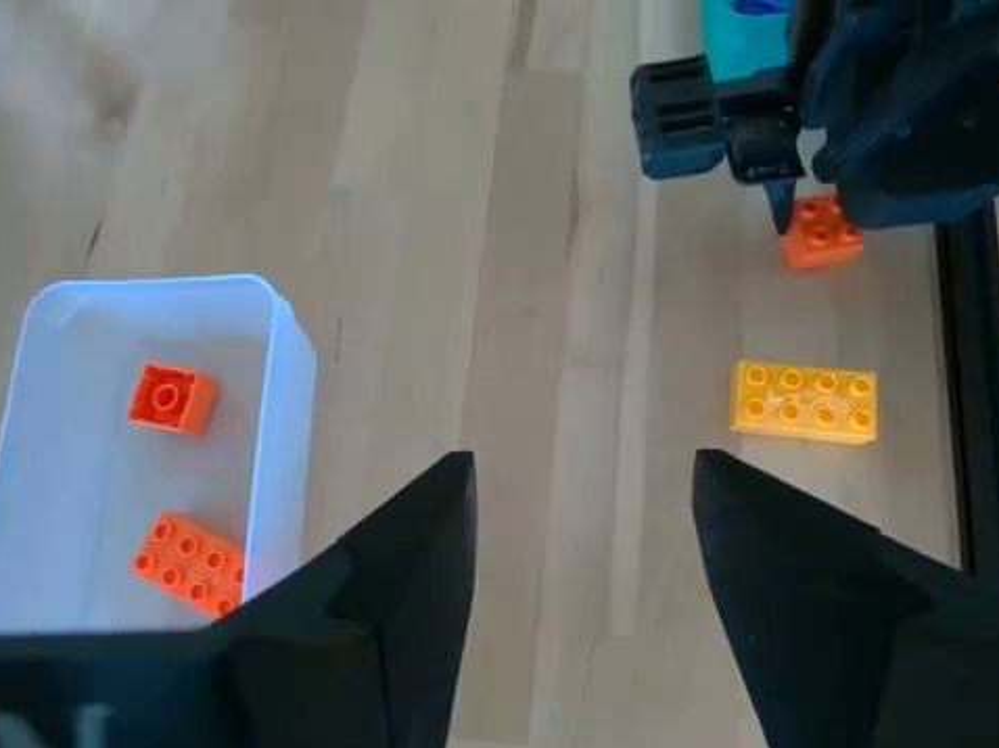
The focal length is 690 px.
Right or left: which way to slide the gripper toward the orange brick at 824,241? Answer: right
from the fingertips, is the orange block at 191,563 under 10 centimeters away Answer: no
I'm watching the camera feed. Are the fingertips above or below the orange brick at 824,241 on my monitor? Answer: below
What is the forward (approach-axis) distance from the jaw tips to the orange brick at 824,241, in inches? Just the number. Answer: 9.8
